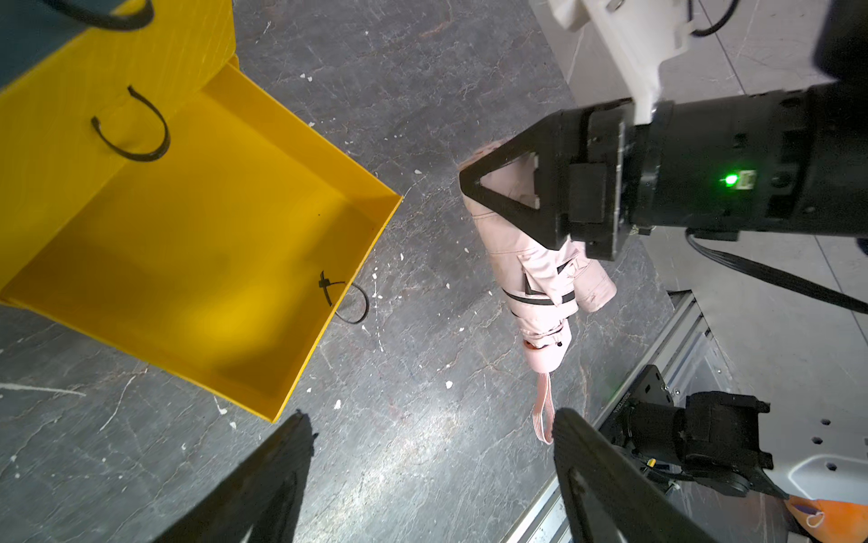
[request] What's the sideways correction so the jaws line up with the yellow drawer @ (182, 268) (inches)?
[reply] left: 7.7 in
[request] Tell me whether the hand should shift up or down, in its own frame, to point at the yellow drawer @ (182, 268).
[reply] down
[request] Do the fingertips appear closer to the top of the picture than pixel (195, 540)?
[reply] yes
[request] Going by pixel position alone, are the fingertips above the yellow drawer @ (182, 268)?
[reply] no
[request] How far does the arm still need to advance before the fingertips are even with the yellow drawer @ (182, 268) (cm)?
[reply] about 14.5 cm
